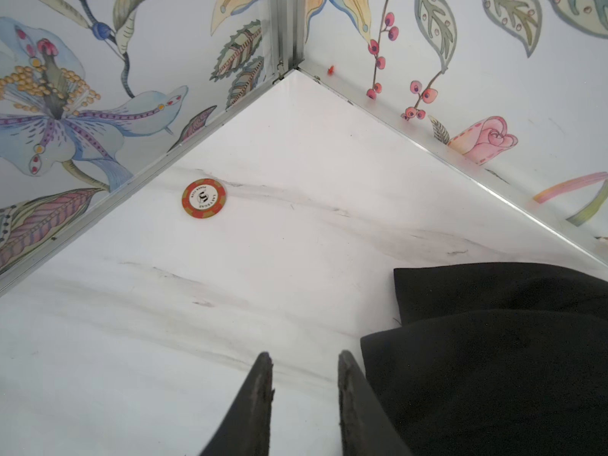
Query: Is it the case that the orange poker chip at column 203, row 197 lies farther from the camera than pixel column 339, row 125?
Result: No
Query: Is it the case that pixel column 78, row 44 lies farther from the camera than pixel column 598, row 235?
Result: No
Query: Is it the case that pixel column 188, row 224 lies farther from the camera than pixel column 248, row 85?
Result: No
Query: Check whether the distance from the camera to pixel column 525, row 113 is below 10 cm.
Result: No
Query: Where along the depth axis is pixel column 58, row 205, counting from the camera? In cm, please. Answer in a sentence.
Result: It's 26.3 cm away.
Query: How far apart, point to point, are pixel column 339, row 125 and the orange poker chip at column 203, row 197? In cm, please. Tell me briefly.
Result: Around 16.4 cm, point to point.
